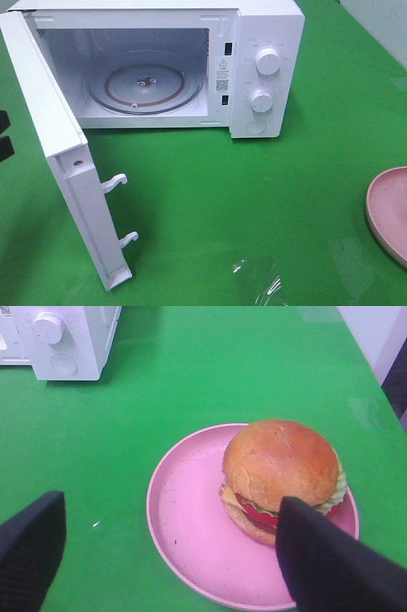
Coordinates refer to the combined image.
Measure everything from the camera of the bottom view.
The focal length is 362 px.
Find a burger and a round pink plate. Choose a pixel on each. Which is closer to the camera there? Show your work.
Burger: at (280, 470), depth ≈ 31.2 cm
Round pink plate: at (189, 533), depth ≈ 36.8 cm
Depths: 31.2 < 36.8
Answer: burger
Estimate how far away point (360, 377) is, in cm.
51.8
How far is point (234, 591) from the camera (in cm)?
32.8
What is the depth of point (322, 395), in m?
0.498
